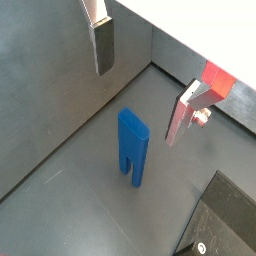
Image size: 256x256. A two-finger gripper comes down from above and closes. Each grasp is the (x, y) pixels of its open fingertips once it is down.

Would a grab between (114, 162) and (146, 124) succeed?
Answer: Yes

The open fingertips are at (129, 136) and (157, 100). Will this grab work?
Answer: No

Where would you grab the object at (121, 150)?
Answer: [[116, 124], [149, 166]]

